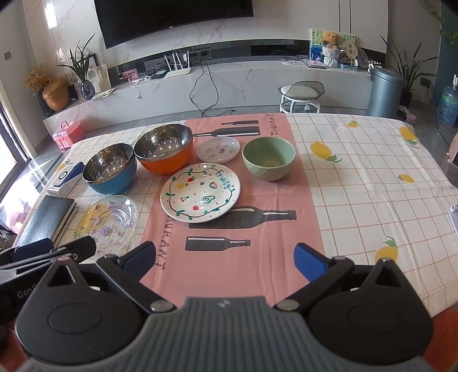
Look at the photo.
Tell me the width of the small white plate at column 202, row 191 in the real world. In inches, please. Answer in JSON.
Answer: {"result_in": 5.6}
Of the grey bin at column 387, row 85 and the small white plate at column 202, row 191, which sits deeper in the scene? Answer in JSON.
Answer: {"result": "grey bin"}
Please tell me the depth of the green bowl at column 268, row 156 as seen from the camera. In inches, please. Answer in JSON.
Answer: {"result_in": 16.0}
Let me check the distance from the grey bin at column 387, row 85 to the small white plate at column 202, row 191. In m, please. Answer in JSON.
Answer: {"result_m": 1.451}
